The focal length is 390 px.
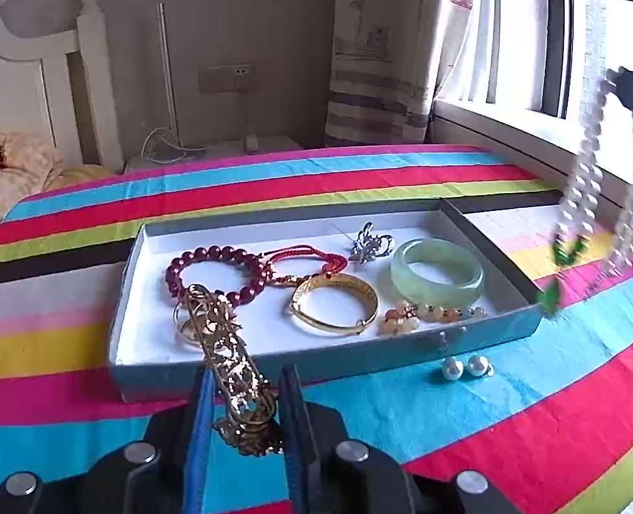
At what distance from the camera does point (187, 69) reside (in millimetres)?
1038

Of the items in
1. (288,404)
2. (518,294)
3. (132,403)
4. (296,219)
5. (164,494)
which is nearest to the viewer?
(164,494)

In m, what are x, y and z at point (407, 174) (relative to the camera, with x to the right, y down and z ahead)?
(0.131, -0.117, 0.544)

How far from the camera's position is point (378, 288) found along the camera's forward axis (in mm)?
304

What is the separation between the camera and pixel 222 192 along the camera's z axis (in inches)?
18.28

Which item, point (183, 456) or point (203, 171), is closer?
point (183, 456)

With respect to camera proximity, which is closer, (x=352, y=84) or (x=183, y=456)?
(x=183, y=456)

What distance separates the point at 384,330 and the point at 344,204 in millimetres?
144

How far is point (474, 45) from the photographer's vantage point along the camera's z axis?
0.78 meters

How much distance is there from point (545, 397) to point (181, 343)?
245 millimetres

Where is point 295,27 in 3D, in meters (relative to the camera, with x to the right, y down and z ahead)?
(-0.038, -0.719, 1.092)

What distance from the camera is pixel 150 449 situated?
2.68 inches

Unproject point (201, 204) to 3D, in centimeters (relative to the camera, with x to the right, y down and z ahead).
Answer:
(-12.9, -6.0, 43.2)

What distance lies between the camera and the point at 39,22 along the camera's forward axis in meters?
0.78

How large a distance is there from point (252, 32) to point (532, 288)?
110.8 cm

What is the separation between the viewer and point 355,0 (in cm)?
85.1

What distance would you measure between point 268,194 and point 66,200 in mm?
279

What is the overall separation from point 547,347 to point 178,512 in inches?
11.21

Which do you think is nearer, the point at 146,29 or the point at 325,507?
the point at 325,507

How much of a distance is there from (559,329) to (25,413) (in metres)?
0.39

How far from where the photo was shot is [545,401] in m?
0.21

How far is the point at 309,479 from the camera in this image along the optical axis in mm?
69

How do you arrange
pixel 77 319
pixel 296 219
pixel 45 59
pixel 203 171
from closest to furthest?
pixel 77 319 → pixel 296 219 → pixel 203 171 → pixel 45 59
